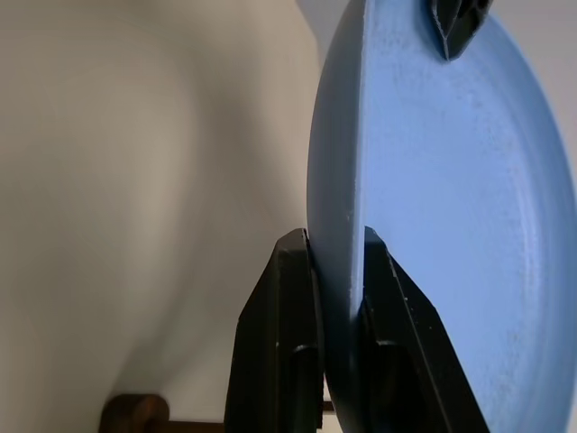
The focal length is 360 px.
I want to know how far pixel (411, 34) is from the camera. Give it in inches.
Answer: 5.4
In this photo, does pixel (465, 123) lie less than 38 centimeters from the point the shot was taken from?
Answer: yes
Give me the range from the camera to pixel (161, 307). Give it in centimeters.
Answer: 20.2
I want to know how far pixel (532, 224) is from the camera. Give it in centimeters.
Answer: 19.0
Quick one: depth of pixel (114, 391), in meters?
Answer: 0.165
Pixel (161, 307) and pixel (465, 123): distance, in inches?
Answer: 7.3
